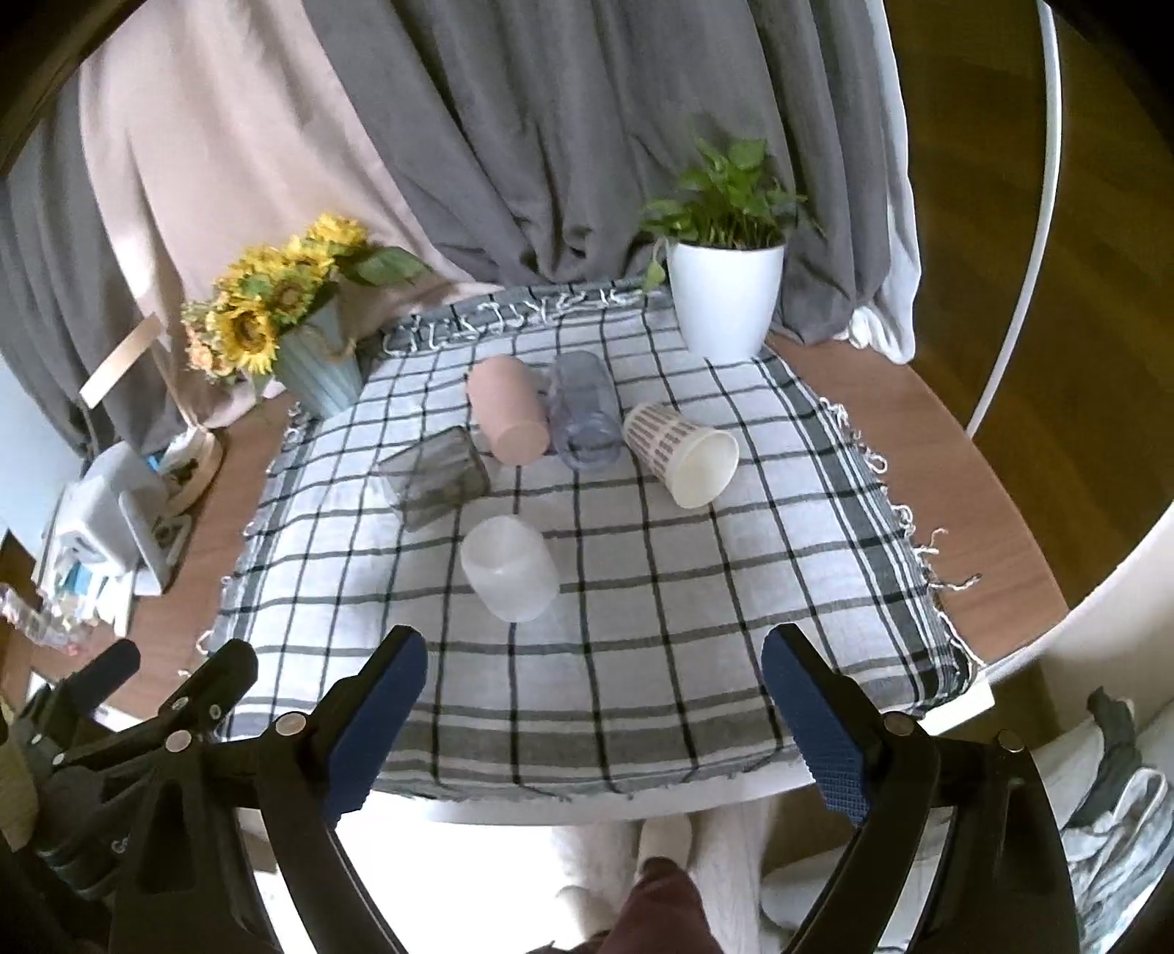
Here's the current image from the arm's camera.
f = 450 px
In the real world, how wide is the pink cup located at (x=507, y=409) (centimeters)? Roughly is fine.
Around 6 centimeters.
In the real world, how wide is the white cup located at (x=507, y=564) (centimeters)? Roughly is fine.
Around 6 centimeters.
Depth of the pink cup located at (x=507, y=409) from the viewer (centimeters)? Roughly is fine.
Around 42 centimeters.
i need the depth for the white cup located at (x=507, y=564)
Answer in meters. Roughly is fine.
Around 0.30 meters.
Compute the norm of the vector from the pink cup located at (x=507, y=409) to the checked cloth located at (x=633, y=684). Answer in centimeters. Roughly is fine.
Around 27 centimeters.
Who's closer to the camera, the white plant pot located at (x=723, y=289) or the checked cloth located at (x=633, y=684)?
The checked cloth.
